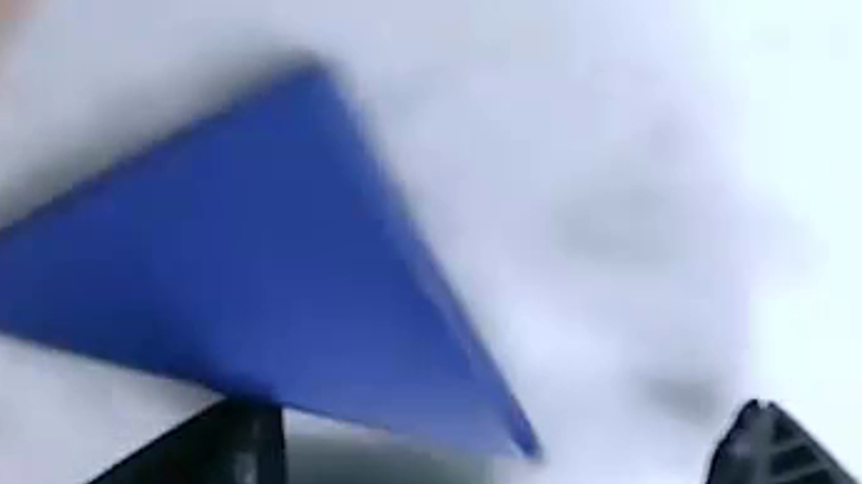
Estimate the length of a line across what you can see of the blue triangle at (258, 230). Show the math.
Physical size ~ 3.7 cm
Endpoints: (216, 391), (303, 65)
Apparent size = sqrt((303 - 216)**2 + (391 - 65)**2) = 337 px
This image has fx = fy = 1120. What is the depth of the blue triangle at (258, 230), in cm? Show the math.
Distance = focal length * physical size / apparent size = 1120 * 3.7 / 337 = 12.3 cm
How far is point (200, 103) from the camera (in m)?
0.113
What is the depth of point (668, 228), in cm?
11.8
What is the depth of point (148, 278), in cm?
11.6
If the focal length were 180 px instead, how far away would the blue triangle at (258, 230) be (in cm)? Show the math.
Distance = focal length * physical size / apparent size = 180 * 3.7 / 337 = 2.0 cm
